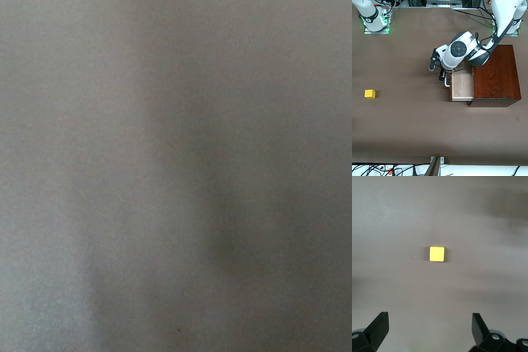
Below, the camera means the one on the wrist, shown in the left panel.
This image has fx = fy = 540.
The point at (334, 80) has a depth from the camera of 29 cm.
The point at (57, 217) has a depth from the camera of 28 cm.
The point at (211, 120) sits 29 cm from the camera.
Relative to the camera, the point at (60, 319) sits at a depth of 27 cm.
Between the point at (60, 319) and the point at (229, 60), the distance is 16 cm.
